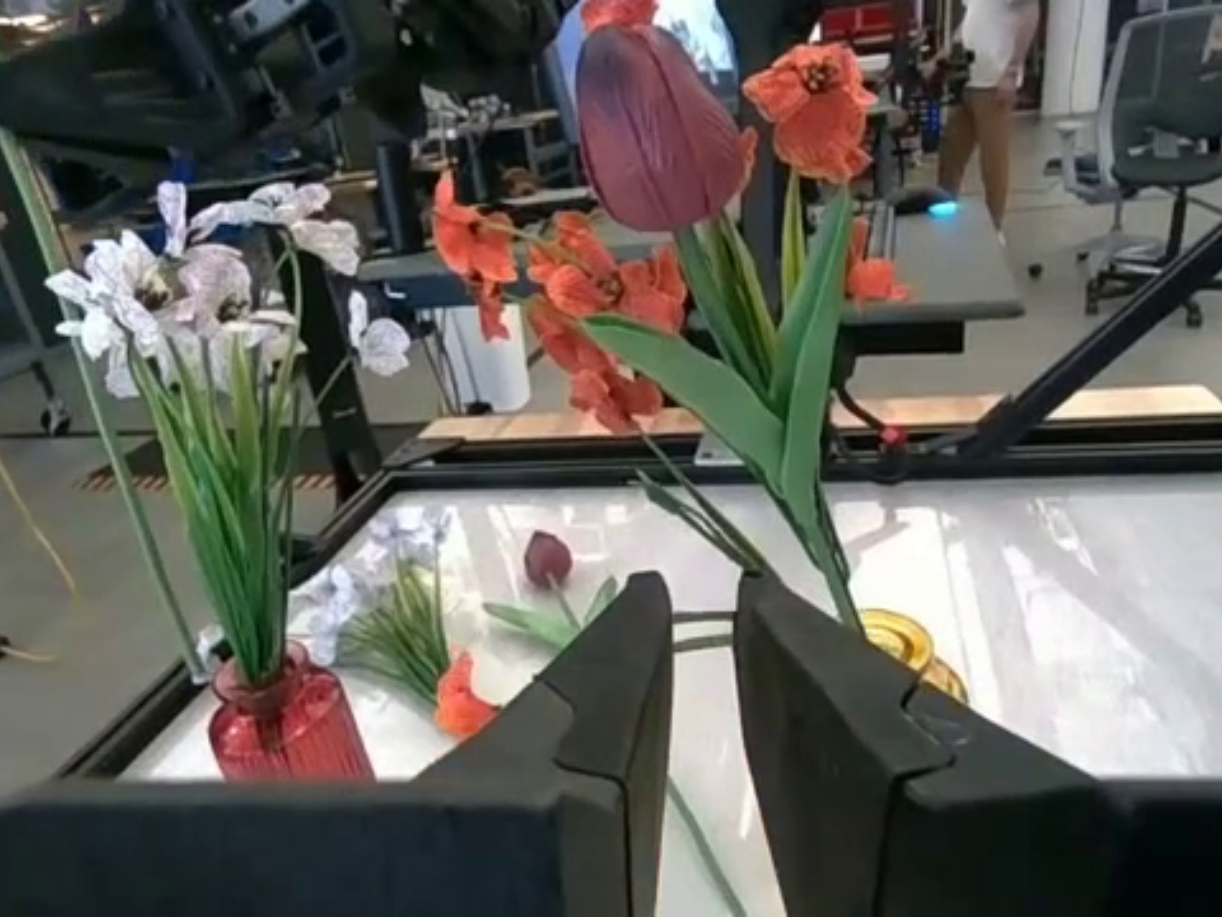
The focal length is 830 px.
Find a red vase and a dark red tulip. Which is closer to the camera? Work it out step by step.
Red vase: at (291, 727), depth ≈ 30.2 cm
Dark red tulip: at (660, 115), depth ≈ 17.2 cm
Comparison: 17.2 < 30.2
Closer to the camera: dark red tulip
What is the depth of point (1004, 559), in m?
0.538
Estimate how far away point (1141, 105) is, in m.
3.436
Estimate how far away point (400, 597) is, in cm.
54.2
